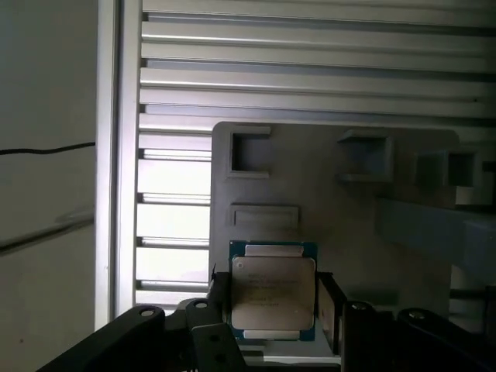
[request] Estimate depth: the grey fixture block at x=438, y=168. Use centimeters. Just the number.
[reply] 23.6
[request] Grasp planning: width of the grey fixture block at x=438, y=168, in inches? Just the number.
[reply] 1.1
